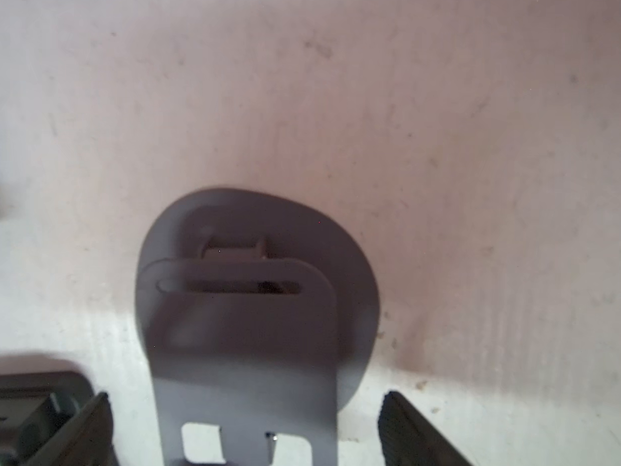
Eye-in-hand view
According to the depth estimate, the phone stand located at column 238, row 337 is 0.099 m from the camera.
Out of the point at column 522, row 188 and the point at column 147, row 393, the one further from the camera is the point at column 147, row 393.
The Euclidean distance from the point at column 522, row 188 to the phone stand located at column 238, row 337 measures 0.088 m.
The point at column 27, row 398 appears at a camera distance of 0.118 m.
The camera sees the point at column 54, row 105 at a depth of 0.097 m.
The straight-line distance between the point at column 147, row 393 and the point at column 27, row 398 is 0.047 m.
